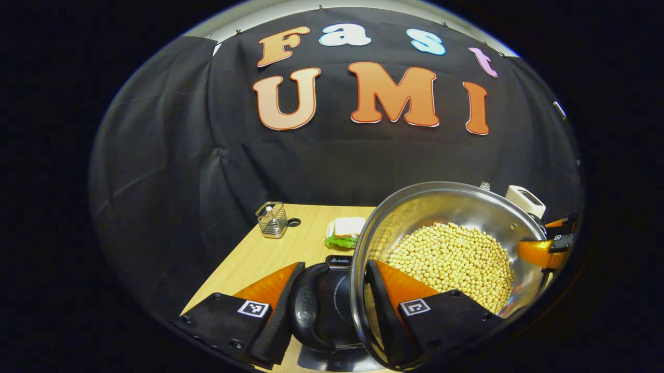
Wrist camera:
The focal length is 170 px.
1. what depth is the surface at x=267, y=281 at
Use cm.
8.8 cm
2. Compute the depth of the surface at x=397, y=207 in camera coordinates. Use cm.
16.0 cm
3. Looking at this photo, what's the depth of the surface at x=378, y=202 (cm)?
64.0 cm
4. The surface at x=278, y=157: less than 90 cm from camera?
yes
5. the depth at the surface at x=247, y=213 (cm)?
72.7 cm
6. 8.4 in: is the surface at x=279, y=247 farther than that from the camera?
yes
